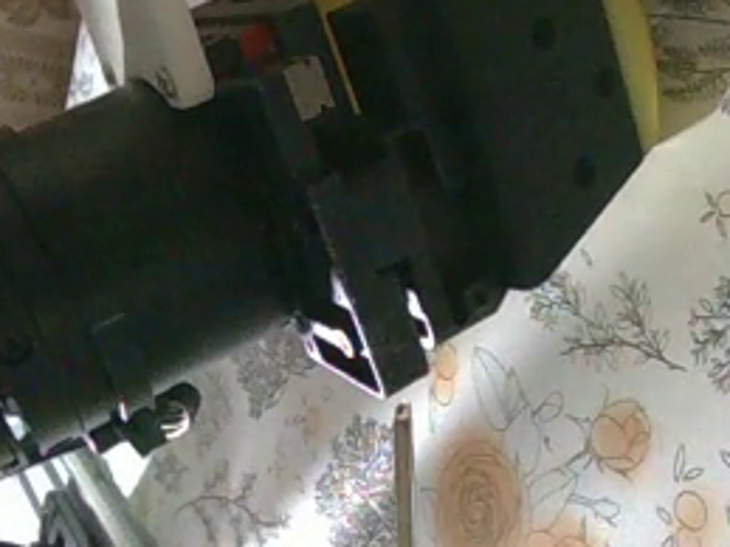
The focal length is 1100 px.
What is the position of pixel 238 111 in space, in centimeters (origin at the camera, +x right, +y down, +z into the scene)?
(-2.1, -2.7, 18.7)

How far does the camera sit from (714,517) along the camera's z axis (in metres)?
0.221

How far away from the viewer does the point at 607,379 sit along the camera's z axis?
0.830 ft

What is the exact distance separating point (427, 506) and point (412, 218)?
0.142 m

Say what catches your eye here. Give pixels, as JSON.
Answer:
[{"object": "key", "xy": [407, 523]}]

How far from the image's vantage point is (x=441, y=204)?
0.211 m

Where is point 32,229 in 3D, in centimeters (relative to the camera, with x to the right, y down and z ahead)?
(-5.4, -0.7, 18.2)

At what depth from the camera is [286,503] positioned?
15.18 inches

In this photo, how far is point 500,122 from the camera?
0.206 meters

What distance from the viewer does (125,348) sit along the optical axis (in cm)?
19.0

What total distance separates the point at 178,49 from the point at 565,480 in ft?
0.461

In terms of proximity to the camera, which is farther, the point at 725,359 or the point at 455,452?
the point at 455,452

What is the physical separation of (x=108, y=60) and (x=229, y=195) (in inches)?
1.32

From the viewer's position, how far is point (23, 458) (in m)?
0.192

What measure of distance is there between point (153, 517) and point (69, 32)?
1.358 feet

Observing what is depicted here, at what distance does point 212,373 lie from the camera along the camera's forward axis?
0.454 m

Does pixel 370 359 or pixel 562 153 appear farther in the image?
pixel 562 153

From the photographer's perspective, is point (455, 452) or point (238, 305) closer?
point (238, 305)
